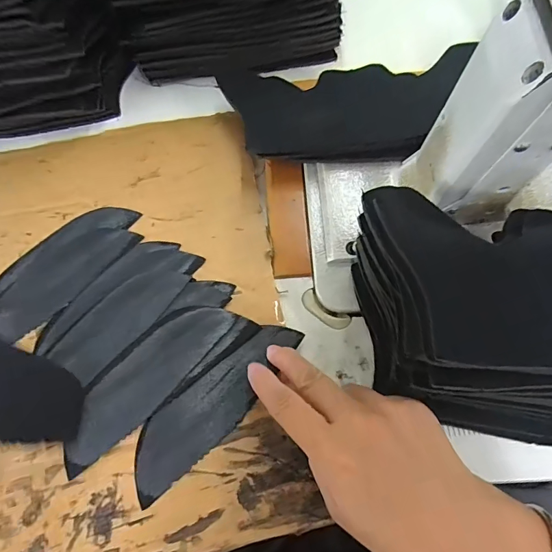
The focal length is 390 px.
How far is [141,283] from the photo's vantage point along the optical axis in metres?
0.304

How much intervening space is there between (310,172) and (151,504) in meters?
0.268

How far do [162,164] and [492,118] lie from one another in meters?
0.267

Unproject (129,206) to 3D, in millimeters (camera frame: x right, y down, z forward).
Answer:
(-126, -60, 339)

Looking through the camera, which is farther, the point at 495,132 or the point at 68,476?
the point at 68,476

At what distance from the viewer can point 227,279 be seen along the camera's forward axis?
1.004 feet

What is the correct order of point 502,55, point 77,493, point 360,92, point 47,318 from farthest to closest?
point 360,92 → point 47,318 → point 77,493 → point 502,55

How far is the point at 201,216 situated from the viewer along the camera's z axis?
13.12 inches

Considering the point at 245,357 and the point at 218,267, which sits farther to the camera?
the point at 218,267

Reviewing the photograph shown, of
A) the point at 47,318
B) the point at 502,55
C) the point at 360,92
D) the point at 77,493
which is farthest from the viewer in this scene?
the point at 360,92

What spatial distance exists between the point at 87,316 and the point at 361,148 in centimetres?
24.9

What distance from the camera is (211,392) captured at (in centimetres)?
26.6

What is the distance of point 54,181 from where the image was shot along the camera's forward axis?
35.6 cm

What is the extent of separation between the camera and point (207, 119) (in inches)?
15.23

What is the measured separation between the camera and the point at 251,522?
0.771 ft

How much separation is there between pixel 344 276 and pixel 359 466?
0.142 m

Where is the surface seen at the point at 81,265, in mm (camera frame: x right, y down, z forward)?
(-154, -8, 312)

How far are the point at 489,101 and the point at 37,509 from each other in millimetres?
348

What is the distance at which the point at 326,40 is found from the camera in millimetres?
405

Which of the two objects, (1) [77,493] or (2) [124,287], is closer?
(1) [77,493]

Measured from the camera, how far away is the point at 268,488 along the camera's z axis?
0.242m

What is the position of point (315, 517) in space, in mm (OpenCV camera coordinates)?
(24, 145, 236)
